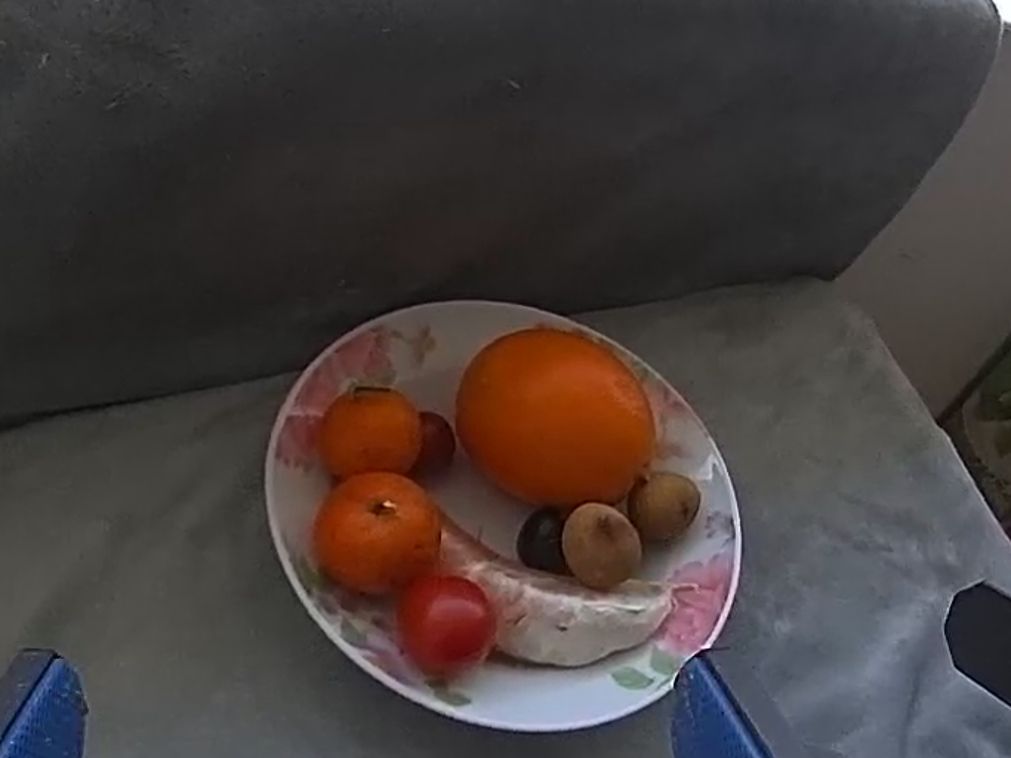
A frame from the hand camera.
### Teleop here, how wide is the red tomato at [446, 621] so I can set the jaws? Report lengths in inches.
Close to 1.2 in.

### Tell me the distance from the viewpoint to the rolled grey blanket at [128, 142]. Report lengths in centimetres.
Its depth is about 24.9 cm.

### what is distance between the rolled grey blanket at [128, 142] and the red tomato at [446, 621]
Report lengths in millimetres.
About 172 mm apart.

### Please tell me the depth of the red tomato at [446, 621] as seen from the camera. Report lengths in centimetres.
Estimated at 27.6 cm.

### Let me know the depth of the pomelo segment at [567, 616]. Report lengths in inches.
The camera is 11.5 in from the pomelo segment at [567, 616].

